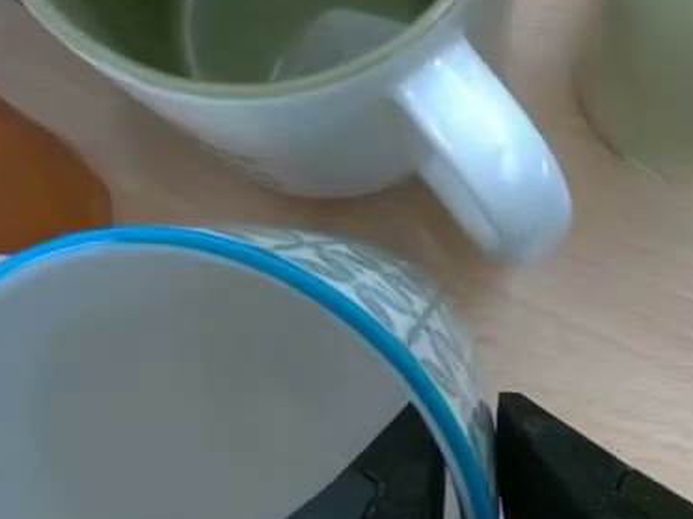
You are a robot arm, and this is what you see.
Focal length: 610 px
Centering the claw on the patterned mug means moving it 7.6 centimeters to the left and 1.1 centimeters up.
